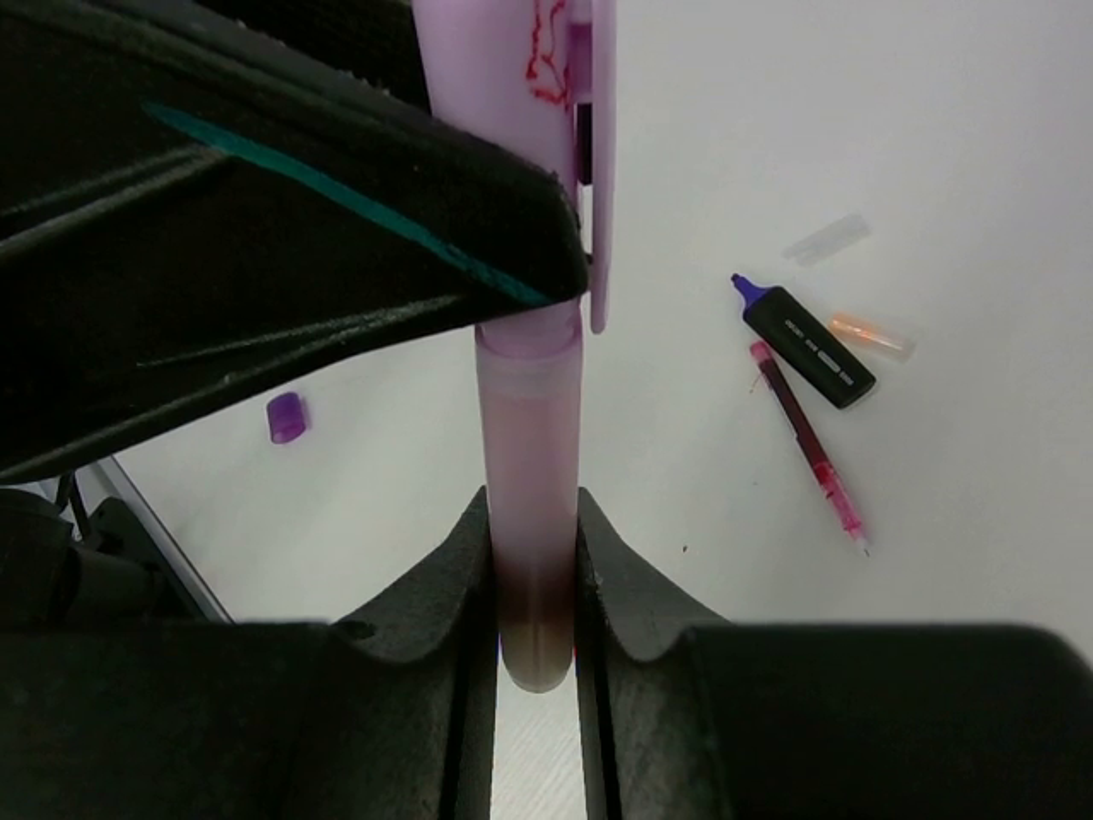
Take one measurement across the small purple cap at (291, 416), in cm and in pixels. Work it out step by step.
Physical span ~ 2.8 cm
Endpoints: (269, 420), (309, 414)
Span in pixels = sqrt((309 - 269)**2 + (420 - 414)**2) = 40 px
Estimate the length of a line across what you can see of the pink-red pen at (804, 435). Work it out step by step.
Physical span ~ 11.6 cm
Endpoints: (754, 344), (862, 542)
Span in pixels = sqrt((862 - 754)**2 + (542 - 344)**2) = 226 px
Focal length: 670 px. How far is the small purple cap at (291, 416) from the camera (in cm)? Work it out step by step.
Depth = focal length * physical span / span in pixels = 670 * 2.8 / 40 = 46.9 cm
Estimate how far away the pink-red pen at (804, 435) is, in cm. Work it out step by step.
Depth = focal length * physical span / span in pixels = 670 * 11.6 / 226 = 34.4 cm
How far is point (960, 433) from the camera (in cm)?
31.3
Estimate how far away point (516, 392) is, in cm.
8.5
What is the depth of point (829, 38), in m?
0.440
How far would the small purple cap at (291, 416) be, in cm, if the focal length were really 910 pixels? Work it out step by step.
Depth = focal length * physical span / span in pixels = 910 * 2.8 / 40 = 63.7 cm
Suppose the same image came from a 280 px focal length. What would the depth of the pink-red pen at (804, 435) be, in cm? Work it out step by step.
Depth = focal length * physical span / span in pixels = 280 * 11.6 / 226 = 14.4 cm
